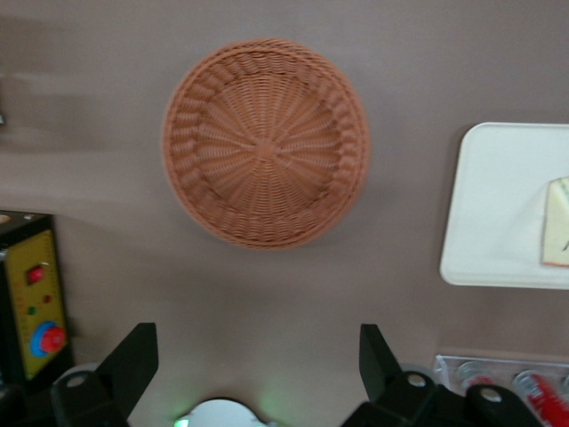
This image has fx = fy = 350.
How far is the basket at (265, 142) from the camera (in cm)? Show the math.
Real span ≈ 28.8 cm
Edges: (265, 39), (265, 248)
Span in pixels = 248 - 39 = 209 px
Depth = focal length × real span / span in pixels = 350 × 28.8 / 209 = 48.2 cm
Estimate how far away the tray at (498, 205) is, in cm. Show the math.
Real span ≈ 27.1 cm
Edges: (504, 286), (508, 122)
Span in pixels = √((508 - 504)² + (286 - 122)²) = 164 px
Depth = focal length × real span / span in pixels = 350 × 27.1 / 164 = 57.8 cm
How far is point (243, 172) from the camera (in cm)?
53.7
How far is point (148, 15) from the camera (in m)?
0.49
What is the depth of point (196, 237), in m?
0.59
